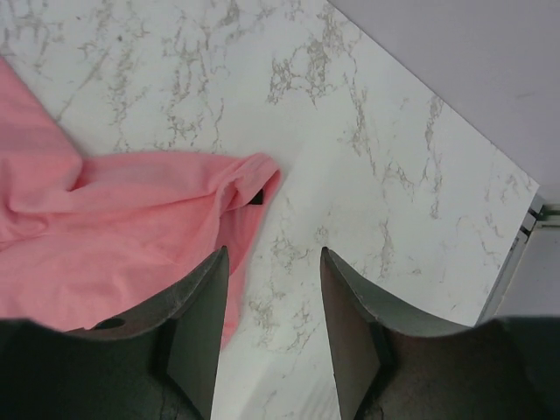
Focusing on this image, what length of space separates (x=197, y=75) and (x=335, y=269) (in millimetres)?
286

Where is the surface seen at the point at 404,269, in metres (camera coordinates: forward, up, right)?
(0.400, -0.069, 0.148)

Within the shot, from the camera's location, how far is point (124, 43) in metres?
0.318

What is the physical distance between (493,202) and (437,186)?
0.291ft

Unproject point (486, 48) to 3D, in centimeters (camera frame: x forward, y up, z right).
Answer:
(32.8, 15.7, 20.2)

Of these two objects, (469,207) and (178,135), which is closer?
(178,135)

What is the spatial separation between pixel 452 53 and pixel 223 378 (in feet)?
1.337

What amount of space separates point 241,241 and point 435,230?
0.237 metres

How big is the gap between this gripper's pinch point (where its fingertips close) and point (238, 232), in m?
0.196

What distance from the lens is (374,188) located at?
0.390 meters

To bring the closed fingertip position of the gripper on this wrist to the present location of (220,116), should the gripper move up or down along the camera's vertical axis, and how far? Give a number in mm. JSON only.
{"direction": "up", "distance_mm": 115}

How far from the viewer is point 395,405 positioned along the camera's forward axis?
0.206 ft

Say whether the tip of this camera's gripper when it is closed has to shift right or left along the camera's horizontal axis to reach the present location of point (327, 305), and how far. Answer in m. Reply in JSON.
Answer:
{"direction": "right", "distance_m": 0.021}

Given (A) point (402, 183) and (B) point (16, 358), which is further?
(A) point (402, 183)

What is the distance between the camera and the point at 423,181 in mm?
409

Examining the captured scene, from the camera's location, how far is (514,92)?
353mm

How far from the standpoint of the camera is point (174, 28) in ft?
1.086

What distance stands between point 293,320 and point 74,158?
0.259m

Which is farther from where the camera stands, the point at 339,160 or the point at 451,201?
the point at 451,201

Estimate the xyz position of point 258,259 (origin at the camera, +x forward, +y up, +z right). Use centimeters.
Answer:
(35.2, -5.0, -2.0)

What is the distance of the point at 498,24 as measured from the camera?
301mm

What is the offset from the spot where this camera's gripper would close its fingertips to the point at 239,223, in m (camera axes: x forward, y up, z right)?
(0.192, 0.008, -0.037)

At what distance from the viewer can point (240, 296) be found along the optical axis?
1.105 ft

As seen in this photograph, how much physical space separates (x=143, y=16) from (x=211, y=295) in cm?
32.1

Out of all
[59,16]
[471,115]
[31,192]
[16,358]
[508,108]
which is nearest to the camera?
[16,358]

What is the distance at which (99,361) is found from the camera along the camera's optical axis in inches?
1.84

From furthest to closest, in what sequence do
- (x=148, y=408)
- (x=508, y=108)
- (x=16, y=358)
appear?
(x=508, y=108) > (x=148, y=408) > (x=16, y=358)
